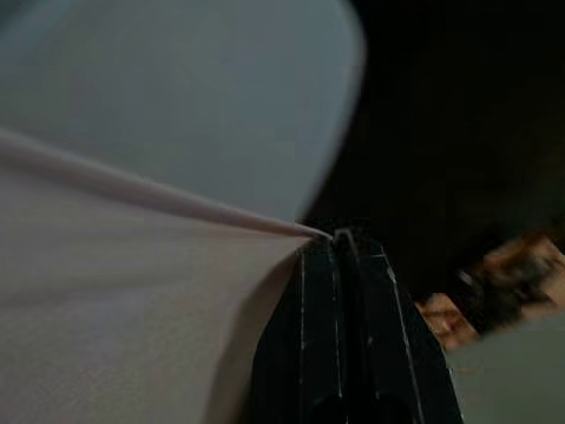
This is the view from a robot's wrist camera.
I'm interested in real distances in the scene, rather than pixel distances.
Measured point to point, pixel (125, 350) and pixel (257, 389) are three centimetres apart.
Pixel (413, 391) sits seven centimetres from the camera.
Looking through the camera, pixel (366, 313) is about eight centimetres away.
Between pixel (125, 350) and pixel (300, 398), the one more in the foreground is pixel (300, 398).
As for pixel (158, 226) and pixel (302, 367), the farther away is pixel (158, 226).
